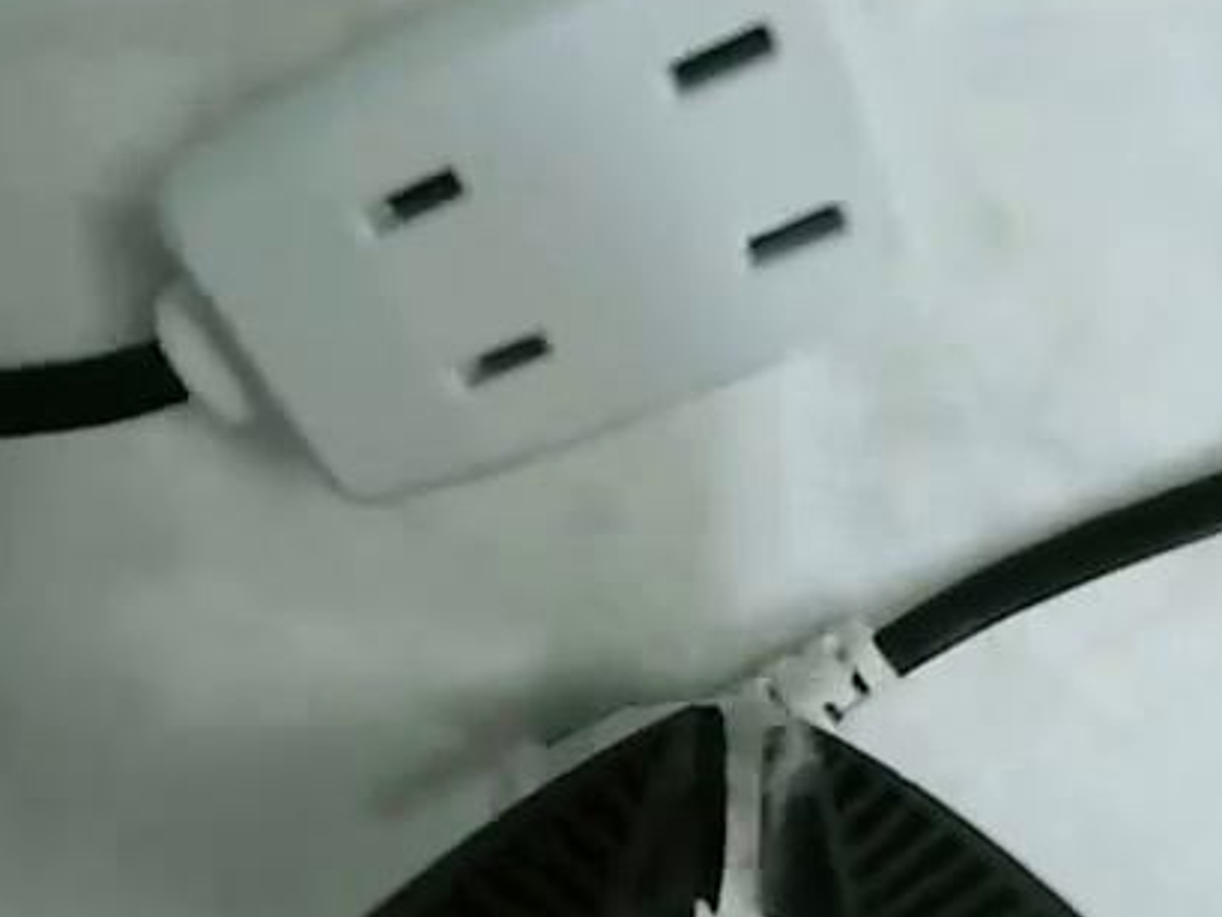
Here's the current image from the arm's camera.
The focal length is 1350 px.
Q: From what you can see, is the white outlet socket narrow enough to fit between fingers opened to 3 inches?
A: yes
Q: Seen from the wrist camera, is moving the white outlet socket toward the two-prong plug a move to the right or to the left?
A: right
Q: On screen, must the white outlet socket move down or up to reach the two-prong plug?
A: down
